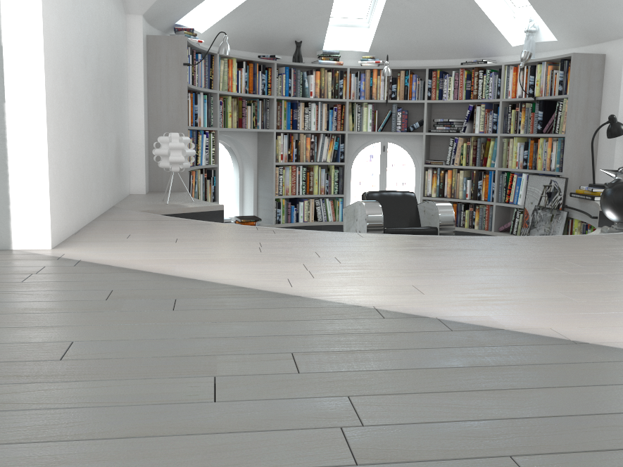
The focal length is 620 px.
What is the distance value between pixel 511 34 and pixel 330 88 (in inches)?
83.2

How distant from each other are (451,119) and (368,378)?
6.37 m

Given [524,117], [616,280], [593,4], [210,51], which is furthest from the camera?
[524,117]

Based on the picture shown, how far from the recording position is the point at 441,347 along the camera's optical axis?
156cm

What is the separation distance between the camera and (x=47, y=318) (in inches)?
68.0

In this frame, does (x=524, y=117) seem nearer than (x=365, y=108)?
Yes

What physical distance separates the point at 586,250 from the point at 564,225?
3.22 metres

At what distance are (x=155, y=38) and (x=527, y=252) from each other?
3.86 metres

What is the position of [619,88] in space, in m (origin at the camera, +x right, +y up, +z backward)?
(2.88, 1.35, -5.84)

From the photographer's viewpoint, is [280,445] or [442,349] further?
[442,349]

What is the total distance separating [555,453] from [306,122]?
664 cm

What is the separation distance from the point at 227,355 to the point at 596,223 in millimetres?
4645

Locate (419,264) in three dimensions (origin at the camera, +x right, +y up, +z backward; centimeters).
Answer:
(44, -13, -258)

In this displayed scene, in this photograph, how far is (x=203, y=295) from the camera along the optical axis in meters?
2.01

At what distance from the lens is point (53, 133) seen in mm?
2776

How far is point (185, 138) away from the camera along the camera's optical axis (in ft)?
15.1

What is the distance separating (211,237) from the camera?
3155mm

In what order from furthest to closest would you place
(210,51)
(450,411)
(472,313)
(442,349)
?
(210,51), (472,313), (442,349), (450,411)

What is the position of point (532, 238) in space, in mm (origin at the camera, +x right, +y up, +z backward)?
(1181, -24, -3344)

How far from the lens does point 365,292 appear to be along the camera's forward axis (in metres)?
2.10

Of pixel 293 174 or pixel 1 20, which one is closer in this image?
pixel 1 20

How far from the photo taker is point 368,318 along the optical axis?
1.80m

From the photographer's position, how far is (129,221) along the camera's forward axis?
12.0ft
